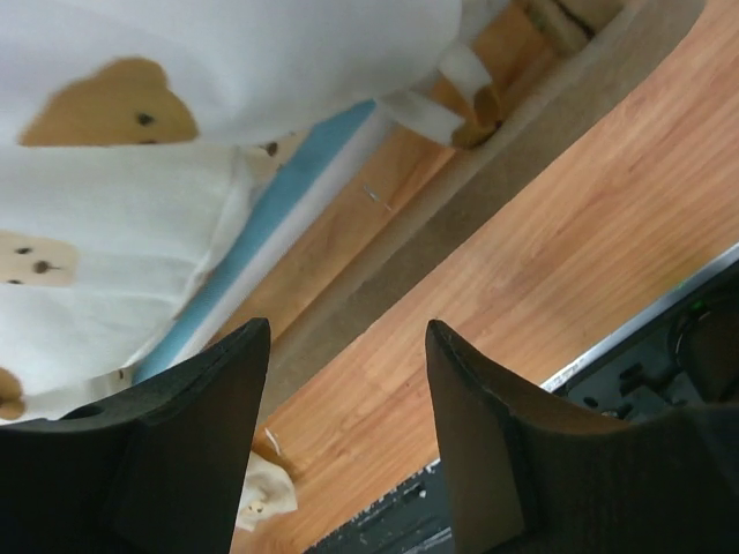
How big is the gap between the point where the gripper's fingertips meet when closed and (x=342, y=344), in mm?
18

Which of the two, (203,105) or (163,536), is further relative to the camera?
(203,105)

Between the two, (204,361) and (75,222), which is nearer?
(204,361)

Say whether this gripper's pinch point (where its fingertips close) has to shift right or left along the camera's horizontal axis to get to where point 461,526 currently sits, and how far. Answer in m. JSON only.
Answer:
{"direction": "right", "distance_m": 0.028}

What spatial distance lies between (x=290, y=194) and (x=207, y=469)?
117mm

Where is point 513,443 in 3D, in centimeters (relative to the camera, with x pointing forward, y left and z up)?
(6.6, -2.2, -2.5)

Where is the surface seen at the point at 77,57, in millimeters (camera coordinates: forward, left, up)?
(100, 65, 49)

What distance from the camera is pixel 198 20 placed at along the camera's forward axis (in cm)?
10.2

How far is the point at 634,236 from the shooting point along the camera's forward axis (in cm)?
26.1

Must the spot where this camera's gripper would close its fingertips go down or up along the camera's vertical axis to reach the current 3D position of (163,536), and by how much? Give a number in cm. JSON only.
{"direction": "down", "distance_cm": 2.5}

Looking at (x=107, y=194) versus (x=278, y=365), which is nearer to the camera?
(x=107, y=194)

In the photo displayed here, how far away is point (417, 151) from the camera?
0.888ft

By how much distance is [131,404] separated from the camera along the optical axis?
0.259 feet

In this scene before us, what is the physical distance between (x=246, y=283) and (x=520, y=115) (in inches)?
5.52

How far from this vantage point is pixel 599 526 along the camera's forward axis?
0.049 m

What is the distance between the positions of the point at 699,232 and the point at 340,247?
8.49 inches

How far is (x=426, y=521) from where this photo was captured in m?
0.416

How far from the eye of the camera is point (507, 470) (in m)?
0.068

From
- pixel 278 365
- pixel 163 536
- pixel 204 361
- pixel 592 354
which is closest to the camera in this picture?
pixel 163 536

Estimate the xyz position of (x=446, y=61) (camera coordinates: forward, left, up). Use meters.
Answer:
(0.143, -0.026, 0.068)

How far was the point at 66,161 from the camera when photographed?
122mm

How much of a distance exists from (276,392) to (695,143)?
0.805 ft

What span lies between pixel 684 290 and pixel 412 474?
258 millimetres

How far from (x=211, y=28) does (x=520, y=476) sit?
111mm

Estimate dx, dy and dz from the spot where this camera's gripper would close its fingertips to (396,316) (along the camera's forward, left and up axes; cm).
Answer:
(17.7, -2.8, -1.1)

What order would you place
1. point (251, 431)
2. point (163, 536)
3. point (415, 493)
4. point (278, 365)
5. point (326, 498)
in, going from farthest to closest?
point (326, 498), point (415, 493), point (278, 365), point (251, 431), point (163, 536)

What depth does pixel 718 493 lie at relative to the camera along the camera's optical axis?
1.29 inches
